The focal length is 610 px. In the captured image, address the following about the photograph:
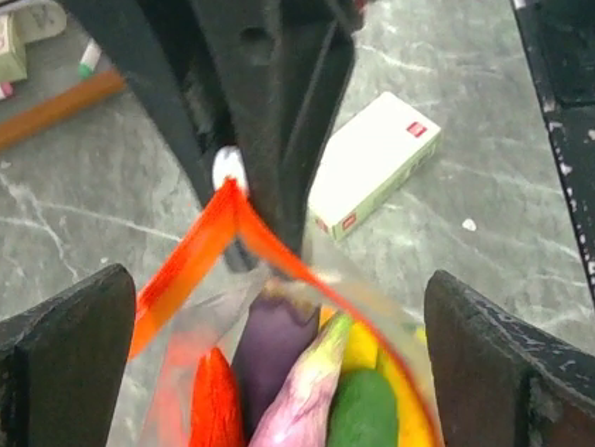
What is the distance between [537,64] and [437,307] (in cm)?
44.0

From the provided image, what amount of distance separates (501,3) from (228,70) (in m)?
0.482

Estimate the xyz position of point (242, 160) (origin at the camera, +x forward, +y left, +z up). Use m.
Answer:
(0.165, 0.015, 0.017)

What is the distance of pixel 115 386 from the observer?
0.138 m

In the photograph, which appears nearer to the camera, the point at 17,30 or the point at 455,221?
the point at 455,221

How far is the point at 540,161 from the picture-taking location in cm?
46.6

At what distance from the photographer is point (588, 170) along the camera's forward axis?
0.456 m

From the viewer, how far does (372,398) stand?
25.9 centimetres

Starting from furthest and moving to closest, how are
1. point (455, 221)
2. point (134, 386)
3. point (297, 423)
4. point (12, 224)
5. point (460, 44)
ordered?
1. point (460, 44)
2. point (12, 224)
3. point (455, 221)
4. point (134, 386)
5. point (297, 423)

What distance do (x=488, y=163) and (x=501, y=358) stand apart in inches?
15.74

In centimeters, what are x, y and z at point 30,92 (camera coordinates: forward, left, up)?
(54.3, 23.8, 11.7)

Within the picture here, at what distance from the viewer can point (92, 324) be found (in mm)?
122

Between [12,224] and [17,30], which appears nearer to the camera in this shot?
[12,224]

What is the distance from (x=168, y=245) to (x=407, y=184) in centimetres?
18.8

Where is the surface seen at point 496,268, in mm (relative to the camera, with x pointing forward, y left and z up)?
(428, -140, -31)

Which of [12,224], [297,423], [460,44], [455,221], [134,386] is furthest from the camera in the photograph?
[460,44]

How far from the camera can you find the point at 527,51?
0.520 meters

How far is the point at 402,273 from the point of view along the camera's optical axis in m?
0.433

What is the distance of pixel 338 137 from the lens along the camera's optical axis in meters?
0.455

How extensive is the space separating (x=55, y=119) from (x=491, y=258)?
0.372 m

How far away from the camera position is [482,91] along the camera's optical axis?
50.4 centimetres

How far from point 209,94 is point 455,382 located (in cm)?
9.9
